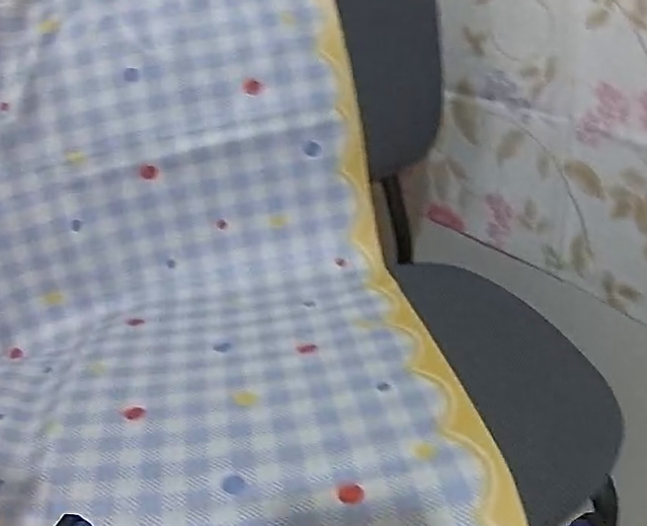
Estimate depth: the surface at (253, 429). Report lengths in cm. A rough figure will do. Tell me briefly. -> Roughly 40cm from the viewpoint.
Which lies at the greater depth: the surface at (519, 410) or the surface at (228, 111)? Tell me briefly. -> Looks like the surface at (228, 111).
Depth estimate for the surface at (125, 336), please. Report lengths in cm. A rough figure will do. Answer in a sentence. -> I'd estimate 53cm.
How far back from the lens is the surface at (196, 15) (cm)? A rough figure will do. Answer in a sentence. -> I'd say 56cm.
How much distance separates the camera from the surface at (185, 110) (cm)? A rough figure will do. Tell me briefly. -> 57cm, roughly.
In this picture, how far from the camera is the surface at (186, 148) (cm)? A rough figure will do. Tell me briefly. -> 57cm, roughly.
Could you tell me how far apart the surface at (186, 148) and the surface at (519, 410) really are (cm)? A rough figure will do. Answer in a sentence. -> My estimate is 38cm.
